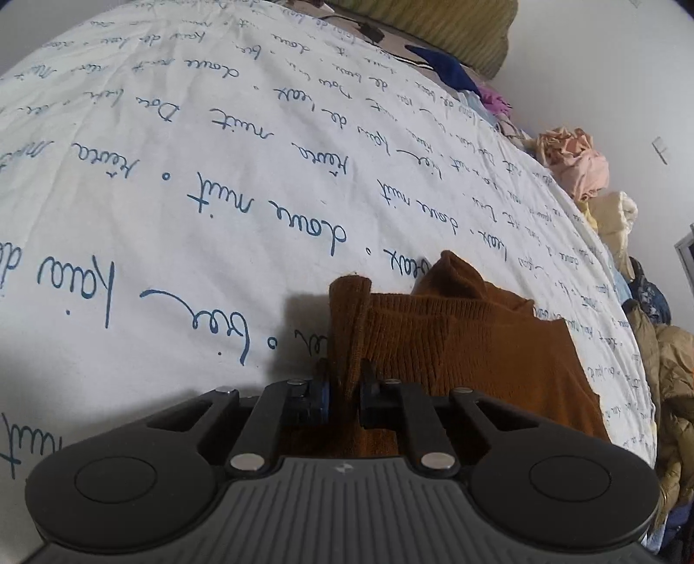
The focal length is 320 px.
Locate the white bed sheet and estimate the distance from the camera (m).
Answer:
[217,195], 0.153 m

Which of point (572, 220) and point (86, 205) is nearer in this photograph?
point (86, 205)

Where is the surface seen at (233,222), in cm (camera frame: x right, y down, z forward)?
(-5.4, -3.3, 15.3)

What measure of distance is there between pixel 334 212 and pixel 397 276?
0.057 metres

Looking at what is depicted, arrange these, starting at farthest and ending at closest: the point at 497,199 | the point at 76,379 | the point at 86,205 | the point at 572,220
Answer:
the point at 572,220 → the point at 497,199 → the point at 86,205 → the point at 76,379

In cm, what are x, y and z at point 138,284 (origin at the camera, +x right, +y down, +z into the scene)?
(-8.3, -0.1, 11.3)

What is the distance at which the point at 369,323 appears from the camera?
0.516 feet

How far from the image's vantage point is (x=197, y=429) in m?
0.069

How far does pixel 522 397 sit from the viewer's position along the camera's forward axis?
204 mm

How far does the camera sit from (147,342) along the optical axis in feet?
0.354

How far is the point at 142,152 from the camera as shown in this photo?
5.38 inches

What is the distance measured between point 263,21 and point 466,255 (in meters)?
0.357

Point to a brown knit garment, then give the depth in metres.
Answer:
(455, 348), 0.180 metres

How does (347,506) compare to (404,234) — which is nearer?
(347,506)

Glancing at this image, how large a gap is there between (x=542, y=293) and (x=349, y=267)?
28.0 cm

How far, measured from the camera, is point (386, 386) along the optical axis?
103mm

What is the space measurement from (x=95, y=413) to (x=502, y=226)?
1.310ft

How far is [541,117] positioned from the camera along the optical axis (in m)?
1.622

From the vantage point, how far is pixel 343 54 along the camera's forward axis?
341mm
